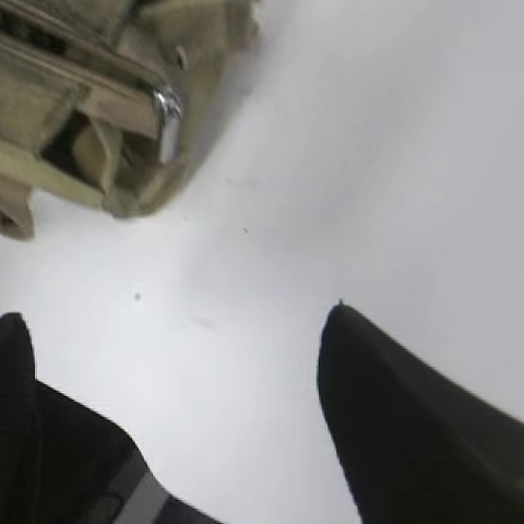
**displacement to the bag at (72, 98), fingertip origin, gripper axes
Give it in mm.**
Getting the fingertips onto the bag requires moving 33 mm to the left, 43 mm up and 84 mm forward.

